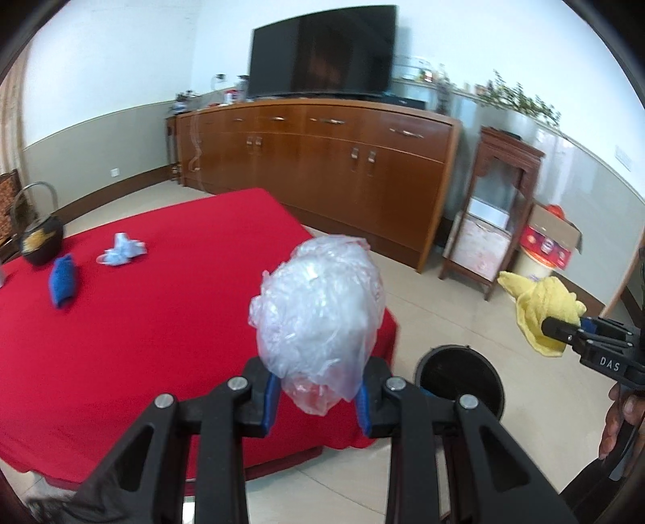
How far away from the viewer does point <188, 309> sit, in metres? 0.263 metres
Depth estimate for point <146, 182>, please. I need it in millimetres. 2163 millimetres
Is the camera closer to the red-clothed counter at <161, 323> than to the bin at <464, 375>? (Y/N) Y
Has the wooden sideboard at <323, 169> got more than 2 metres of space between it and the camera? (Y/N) N
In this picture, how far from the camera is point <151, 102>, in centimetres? 172.1 centimetres
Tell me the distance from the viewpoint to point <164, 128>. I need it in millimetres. 2011 millimetres
